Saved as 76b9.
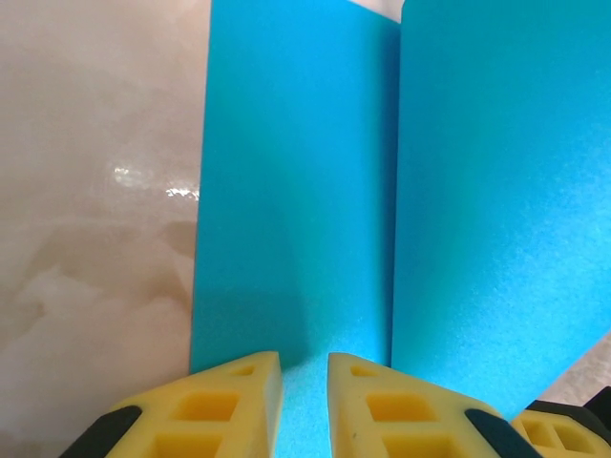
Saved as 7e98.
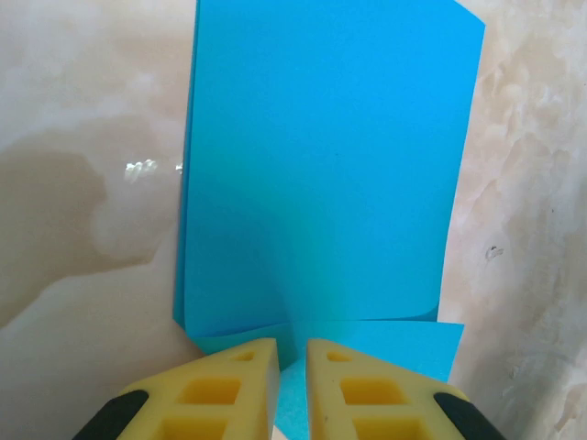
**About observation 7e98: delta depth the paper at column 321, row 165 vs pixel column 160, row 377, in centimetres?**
The paper at column 321, row 165 is farther by 2.6 cm.

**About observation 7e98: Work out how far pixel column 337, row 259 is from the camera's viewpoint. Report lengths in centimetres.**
I'd estimate 10.2 cm.

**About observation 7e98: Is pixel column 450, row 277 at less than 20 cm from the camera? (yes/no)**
Yes.

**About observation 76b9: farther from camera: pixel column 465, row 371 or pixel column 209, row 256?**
Pixel column 465, row 371 is the more distant one.

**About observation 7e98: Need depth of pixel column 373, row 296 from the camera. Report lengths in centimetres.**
11.2 cm, roughly.

